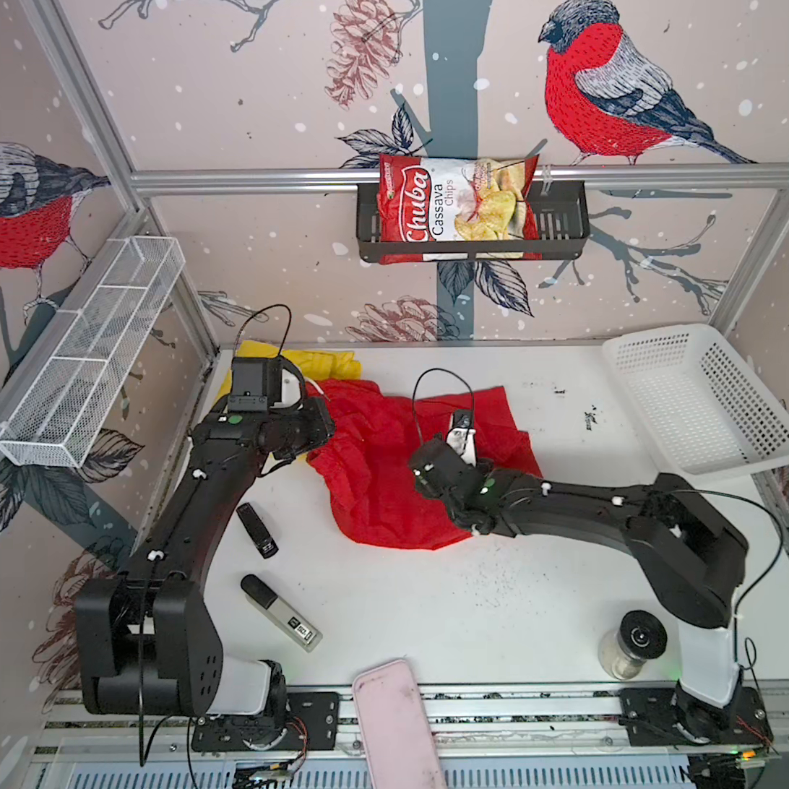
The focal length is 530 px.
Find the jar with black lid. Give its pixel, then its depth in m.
(640, 636), 0.713 m
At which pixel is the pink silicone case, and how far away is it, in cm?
(405, 761), 69.0 cm
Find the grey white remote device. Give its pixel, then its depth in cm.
(300, 629), 79.8 cm
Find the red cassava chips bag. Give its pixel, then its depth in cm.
(421, 198), 90.8 cm
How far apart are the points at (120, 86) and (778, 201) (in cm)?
119.0
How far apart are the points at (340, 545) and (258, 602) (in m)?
0.157
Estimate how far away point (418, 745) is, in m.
0.704
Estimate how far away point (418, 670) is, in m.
0.788
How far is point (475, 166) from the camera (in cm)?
88.4
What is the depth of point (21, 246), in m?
0.743
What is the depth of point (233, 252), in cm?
110.4
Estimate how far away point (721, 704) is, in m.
0.618
